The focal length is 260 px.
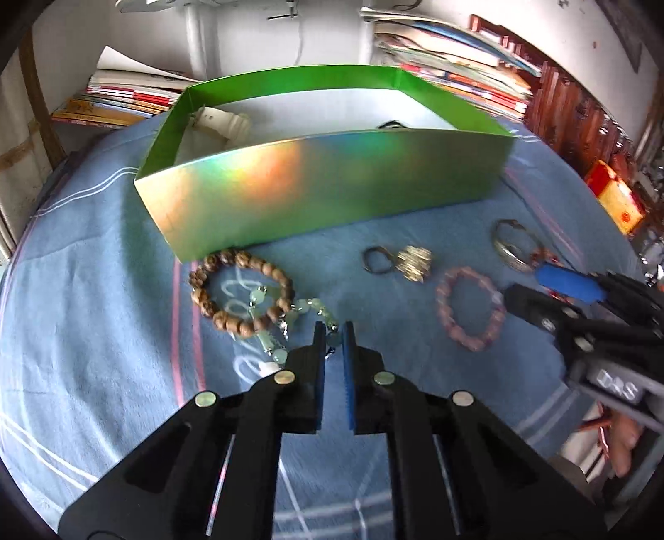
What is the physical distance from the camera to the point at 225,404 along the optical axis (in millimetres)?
67

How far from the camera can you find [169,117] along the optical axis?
5.84 inches

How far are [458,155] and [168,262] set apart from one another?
0.219 metres

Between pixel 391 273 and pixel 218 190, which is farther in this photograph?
pixel 391 273

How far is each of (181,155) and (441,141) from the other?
202 millimetres

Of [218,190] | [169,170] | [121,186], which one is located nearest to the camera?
[169,170]

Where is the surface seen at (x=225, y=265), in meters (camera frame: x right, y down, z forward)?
(-0.069, 0.001, 0.156)

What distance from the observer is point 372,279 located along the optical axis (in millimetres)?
157

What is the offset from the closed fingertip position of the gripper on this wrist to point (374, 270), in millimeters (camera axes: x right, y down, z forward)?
(28, -31, 30)

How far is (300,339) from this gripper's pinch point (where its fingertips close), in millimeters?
18

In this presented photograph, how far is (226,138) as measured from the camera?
0.201 meters

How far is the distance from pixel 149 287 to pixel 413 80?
0.351m

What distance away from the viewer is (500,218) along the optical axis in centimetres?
20.0

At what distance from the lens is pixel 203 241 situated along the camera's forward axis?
14.4cm

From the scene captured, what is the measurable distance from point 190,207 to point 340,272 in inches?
3.82

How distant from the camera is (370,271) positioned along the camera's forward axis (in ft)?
0.522

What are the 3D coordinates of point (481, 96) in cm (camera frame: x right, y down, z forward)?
(29.5, -32.9, 35.8)

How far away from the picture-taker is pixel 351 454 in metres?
0.098

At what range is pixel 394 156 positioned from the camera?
140 mm

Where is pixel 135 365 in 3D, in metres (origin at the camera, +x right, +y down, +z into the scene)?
(-0.118, 0.061, 0.112)

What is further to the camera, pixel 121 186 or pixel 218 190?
pixel 121 186

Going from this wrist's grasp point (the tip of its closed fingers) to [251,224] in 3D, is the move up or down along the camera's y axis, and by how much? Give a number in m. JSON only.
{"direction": "up", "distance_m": 0.059}

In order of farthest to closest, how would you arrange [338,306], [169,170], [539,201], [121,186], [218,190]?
[539,201]
[121,186]
[338,306]
[218,190]
[169,170]

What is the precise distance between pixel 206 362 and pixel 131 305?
7.3cm

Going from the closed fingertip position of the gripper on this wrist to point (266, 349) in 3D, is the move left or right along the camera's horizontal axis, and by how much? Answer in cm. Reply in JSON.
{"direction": "left", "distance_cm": 3.5}

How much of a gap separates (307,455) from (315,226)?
0.452 feet

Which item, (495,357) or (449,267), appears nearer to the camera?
(495,357)
